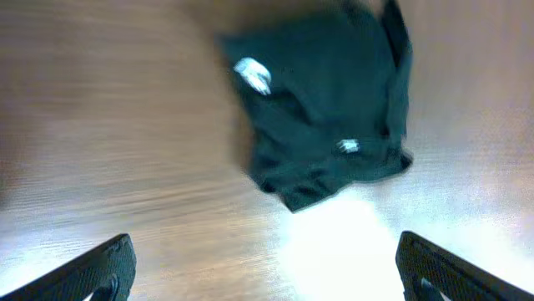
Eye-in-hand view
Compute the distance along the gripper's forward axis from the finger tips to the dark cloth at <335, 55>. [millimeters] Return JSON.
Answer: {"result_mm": 159}
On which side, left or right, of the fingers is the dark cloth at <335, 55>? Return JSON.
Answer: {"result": "right"}
